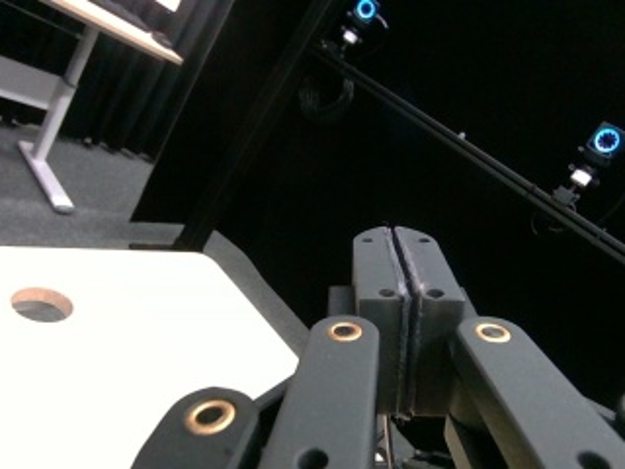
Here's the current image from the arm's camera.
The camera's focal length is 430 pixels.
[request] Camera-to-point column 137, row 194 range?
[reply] Along the camera's viewing axis, point column 137, row 194 is 2.16 metres out.
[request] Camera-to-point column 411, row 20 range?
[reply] Along the camera's viewing axis, point column 411, row 20 is 1.34 metres out.
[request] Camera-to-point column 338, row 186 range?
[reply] Along the camera's viewing axis, point column 338, row 186 is 1.50 metres out.
